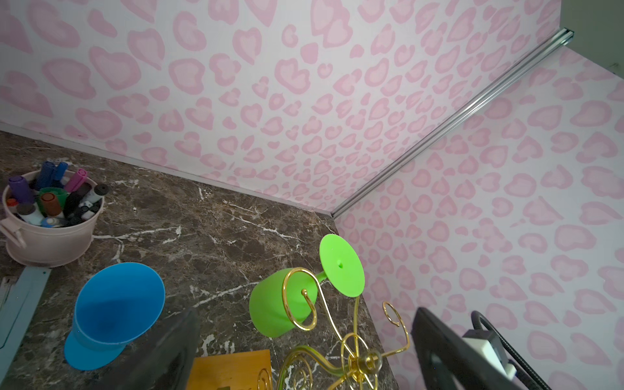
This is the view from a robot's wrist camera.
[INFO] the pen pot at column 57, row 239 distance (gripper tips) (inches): 15.5
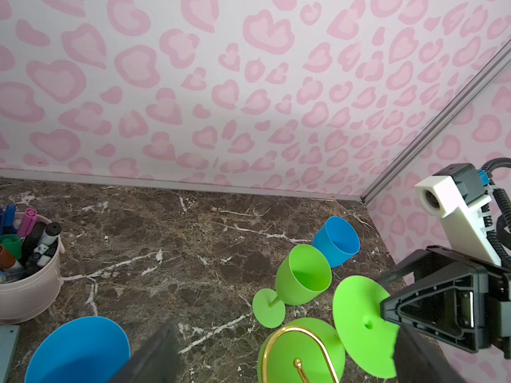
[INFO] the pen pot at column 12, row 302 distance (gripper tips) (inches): 16.8
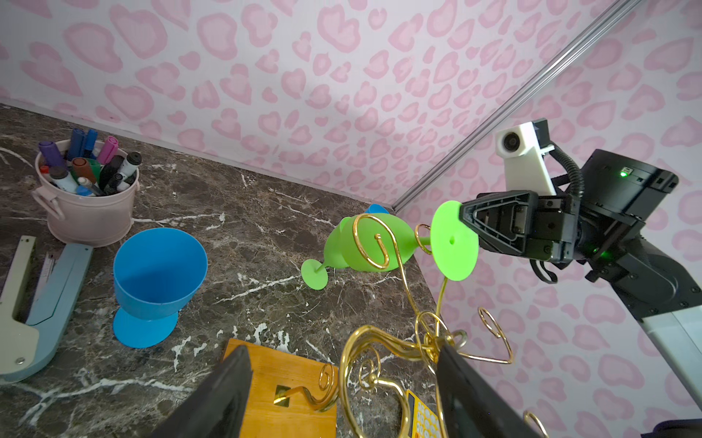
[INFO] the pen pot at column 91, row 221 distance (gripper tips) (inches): 16.0
